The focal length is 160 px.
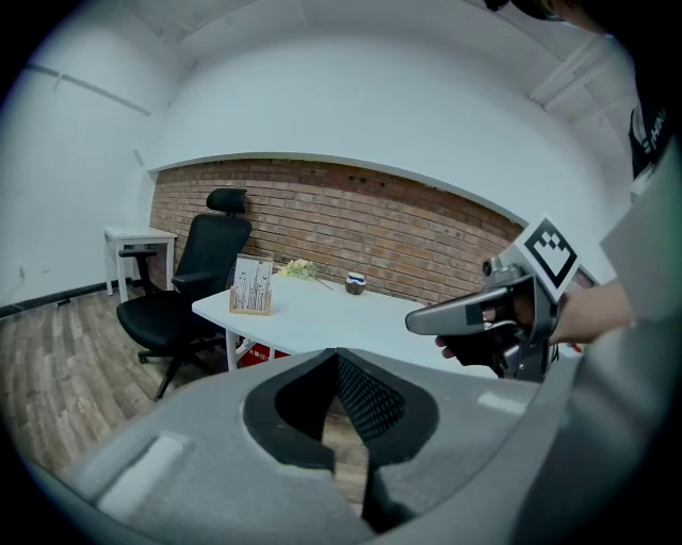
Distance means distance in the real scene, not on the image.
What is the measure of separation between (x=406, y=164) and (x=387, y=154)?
0.378ft

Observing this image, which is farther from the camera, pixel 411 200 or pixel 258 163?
pixel 258 163

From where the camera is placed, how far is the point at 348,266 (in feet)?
3.208

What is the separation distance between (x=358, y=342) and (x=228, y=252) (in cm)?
91.5

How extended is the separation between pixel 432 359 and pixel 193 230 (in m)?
1.462

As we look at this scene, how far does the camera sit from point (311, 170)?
92.7 centimetres

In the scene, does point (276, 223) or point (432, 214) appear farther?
point (276, 223)

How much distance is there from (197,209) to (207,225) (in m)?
0.425

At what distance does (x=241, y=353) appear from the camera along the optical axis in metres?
0.513

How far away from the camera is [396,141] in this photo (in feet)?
2.367

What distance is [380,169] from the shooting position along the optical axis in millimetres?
800

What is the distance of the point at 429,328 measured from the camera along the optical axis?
13.1 centimetres

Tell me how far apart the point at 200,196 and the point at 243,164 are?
0.503 meters

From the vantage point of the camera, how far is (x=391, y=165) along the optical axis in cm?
74.4

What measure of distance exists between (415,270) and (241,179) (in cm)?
137.3

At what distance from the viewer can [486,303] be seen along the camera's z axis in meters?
0.113

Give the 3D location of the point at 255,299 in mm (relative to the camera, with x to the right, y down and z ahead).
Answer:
(-216, 74, 378)

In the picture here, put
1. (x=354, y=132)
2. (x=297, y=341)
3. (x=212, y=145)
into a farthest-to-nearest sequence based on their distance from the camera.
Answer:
(x=212, y=145) > (x=354, y=132) > (x=297, y=341)

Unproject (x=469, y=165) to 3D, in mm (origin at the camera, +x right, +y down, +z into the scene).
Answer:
(749, -613, 686)

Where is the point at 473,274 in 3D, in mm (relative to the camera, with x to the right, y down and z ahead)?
(874, 23, 882)

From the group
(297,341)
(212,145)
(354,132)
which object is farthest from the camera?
(212,145)

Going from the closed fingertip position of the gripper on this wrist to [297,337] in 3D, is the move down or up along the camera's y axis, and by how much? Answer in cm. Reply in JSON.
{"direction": "down", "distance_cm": 9.6}

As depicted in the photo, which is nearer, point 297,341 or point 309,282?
point 297,341

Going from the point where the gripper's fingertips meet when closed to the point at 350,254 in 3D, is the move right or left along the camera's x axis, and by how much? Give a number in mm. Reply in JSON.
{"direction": "right", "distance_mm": 50}

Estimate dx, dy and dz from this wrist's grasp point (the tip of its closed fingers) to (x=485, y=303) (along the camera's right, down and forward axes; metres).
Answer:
(0.120, -0.024, 0.003)

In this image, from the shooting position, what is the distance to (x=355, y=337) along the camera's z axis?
38.5cm

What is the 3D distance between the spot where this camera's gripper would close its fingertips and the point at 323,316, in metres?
0.366
